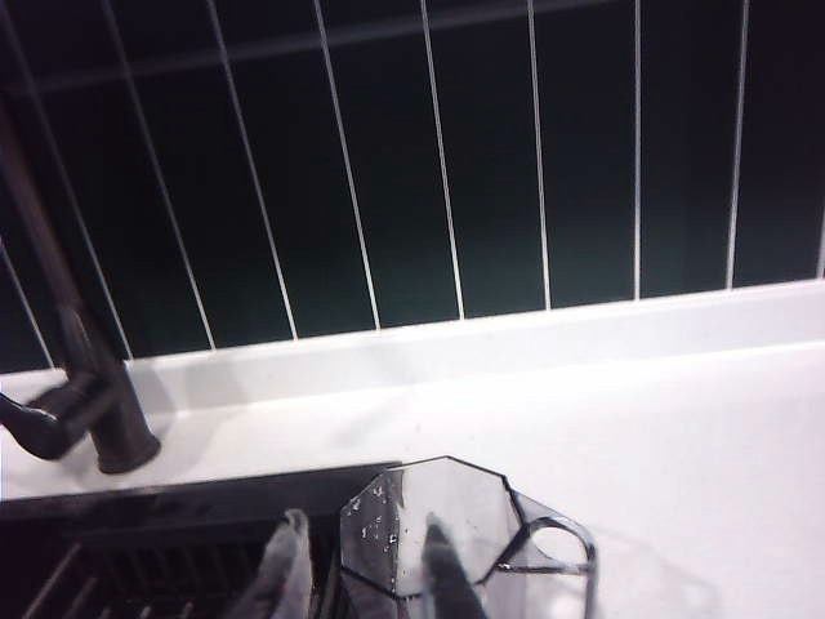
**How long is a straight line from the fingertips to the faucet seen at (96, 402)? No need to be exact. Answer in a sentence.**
The gap is 420 mm.

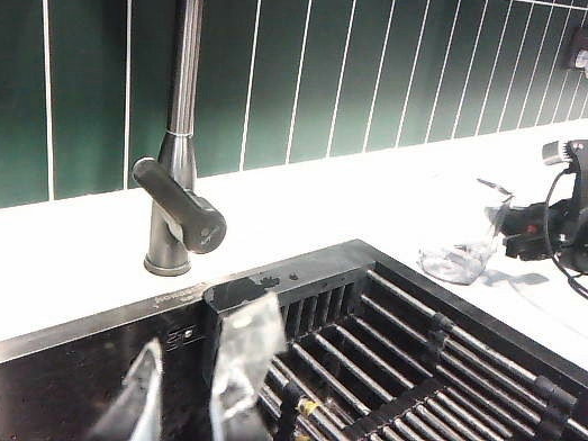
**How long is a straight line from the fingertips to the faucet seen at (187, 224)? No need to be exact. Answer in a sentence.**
The gap is 328 mm.

